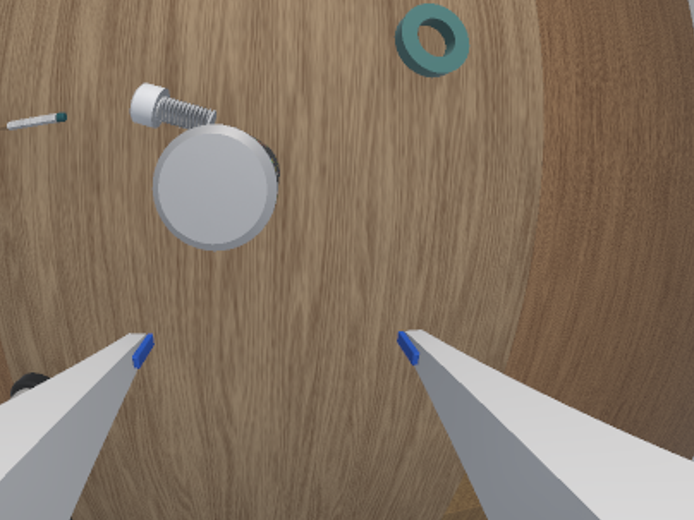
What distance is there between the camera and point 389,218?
0.292 meters

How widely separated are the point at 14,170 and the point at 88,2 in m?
0.166

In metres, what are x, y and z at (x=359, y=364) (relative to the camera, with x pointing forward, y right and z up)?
(0.326, 0.014, -0.095)

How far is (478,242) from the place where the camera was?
0.312m

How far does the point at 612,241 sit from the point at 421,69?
143.8 centimetres

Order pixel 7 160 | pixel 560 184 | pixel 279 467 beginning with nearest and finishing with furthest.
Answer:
pixel 7 160, pixel 279 467, pixel 560 184

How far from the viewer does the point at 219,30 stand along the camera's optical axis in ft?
0.745

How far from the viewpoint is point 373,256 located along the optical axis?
0.979ft

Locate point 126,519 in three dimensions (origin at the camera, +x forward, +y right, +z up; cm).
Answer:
(35.9, -27.6, -37.7)

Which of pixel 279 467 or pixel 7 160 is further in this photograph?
pixel 279 467

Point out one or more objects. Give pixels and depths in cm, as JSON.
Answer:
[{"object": "pencil", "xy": [35, 120], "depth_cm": 20.8}, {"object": "can", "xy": [215, 186], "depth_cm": 13.6}, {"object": "bolt", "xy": [167, 110], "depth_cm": 21.8}]

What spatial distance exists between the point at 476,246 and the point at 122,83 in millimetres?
325

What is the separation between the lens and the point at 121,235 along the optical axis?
25.8 centimetres

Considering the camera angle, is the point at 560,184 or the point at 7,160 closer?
the point at 7,160

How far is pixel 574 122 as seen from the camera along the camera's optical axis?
107.9cm

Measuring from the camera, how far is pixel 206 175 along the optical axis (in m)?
0.134

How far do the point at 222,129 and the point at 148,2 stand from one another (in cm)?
19.8

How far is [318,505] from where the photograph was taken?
15.03 inches
